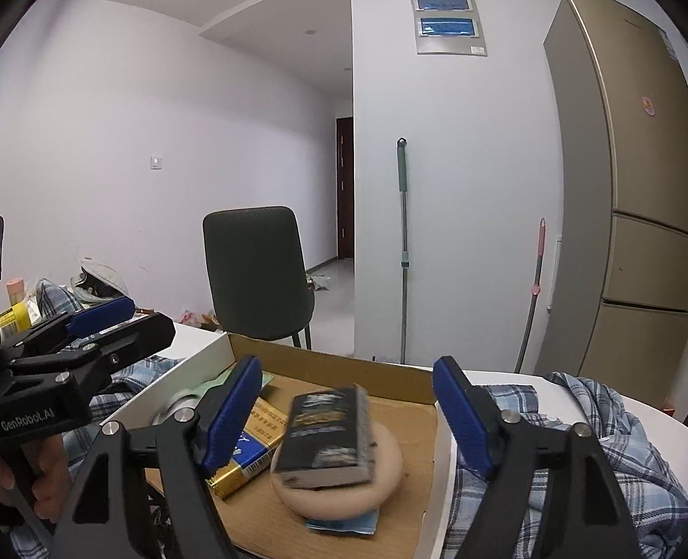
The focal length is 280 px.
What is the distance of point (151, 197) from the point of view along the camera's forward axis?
4.724 ft

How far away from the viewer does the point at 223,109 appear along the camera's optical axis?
1.849 meters

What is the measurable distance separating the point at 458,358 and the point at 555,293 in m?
0.569

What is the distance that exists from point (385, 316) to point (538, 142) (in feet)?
3.609

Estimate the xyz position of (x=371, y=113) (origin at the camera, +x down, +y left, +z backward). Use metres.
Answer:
(-0.767, -0.128, -1.122)

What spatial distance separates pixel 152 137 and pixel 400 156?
1562 mm

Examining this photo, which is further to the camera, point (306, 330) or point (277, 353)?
point (306, 330)

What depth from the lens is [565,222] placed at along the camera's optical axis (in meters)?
0.865

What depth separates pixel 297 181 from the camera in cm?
310.3

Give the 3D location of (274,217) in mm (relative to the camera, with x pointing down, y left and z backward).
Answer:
(-214, 242, -935)

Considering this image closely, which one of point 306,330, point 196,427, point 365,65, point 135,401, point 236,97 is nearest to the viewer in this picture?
point 196,427

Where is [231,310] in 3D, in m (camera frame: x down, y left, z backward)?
(0.121, 0.442, -1.033)

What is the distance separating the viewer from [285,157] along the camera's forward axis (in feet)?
9.194

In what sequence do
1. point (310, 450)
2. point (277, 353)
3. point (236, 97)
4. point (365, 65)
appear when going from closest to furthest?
point (310, 450) → point (277, 353) → point (365, 65) → point (236, 97)

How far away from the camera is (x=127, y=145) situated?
116.5 cm

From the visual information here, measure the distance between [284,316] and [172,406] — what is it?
0.891 meters

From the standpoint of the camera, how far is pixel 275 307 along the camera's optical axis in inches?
41.78

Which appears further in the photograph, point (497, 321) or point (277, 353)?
point (497, 321)

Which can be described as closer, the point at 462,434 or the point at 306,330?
the point at 462,434

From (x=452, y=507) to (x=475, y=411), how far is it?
129 mm

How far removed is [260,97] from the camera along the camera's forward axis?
7.287 ft

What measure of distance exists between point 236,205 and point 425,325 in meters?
1.842

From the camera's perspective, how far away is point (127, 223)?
1303 millimetres
